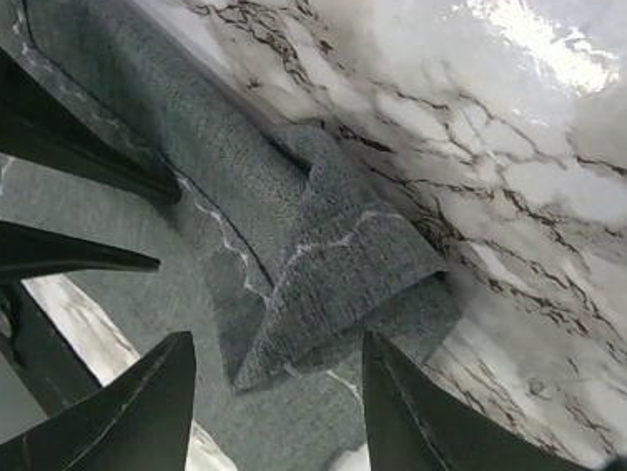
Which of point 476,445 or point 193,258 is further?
point 193,258

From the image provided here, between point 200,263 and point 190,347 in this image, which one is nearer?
point 190,347

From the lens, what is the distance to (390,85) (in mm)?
187

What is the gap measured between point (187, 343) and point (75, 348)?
0.35m

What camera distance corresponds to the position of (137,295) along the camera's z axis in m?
0.32

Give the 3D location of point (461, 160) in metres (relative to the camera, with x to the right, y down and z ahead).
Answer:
(0.040, -0.020, 0.180)

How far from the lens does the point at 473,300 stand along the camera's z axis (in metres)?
0.20

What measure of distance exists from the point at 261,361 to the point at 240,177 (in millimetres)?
68

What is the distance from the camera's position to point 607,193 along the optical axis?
6.13 inches

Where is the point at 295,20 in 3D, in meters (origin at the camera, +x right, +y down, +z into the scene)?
(-0.006, -0.065, 0.201)

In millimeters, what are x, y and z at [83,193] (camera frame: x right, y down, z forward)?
(-116, -21, 329)

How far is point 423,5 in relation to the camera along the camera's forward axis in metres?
0.17

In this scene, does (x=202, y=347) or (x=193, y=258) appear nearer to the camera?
(x=193, y=258)

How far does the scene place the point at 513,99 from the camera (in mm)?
163

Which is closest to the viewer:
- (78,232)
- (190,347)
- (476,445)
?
(476,445)

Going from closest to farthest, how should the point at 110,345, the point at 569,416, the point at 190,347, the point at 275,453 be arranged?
1. the point at 190,347
2. the point at 569,416
3. the point at 275,453
4. the point at 110,345

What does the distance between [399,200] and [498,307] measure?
43 mm

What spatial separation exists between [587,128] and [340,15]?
0.08 m

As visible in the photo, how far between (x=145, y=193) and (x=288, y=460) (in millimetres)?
124

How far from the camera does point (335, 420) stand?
0.812 feet

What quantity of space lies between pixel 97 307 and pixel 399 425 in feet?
1.09

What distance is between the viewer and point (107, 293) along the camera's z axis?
0.35 m

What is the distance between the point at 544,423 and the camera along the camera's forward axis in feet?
0.64
